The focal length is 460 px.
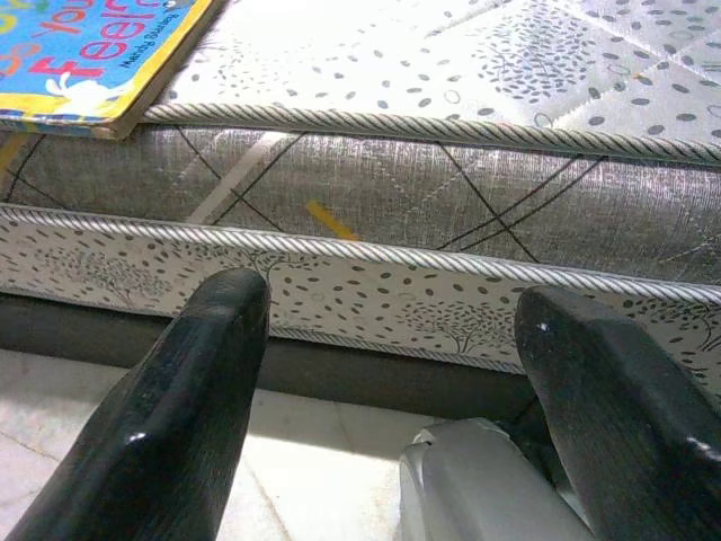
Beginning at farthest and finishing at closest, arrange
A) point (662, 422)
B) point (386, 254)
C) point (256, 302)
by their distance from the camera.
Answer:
point (386, 254) → point (256, 302) → point (662, 422)

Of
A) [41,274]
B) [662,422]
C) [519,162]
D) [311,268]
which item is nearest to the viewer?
[662,422]

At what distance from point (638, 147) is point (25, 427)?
0.73 meters

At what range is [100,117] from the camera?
0.766ft

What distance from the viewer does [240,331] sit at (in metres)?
0.08

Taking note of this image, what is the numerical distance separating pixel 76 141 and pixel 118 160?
0.03m

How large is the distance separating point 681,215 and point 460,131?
111mm

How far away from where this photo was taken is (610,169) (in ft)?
0.70

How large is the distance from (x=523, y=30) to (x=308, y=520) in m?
0.50

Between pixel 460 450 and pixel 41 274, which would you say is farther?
pixel 41 274

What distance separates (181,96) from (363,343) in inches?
8.90

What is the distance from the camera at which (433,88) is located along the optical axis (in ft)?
0.81

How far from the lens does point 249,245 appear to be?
10.63 inches

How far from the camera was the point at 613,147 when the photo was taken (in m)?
0.21

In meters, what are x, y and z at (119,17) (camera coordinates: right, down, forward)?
(-0.161, -0.168, 0.297)

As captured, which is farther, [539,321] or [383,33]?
[383,33]

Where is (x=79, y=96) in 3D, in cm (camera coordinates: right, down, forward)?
(-15.6, -9.6, 24.6)

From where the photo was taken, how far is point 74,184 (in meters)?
0.28

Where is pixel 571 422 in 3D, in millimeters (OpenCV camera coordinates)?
(35, 26, 78)

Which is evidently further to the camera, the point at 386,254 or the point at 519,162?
the point at 386,254

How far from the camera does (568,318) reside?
7.9 cm

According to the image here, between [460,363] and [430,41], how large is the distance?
24.0cm

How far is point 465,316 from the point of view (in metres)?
0.30
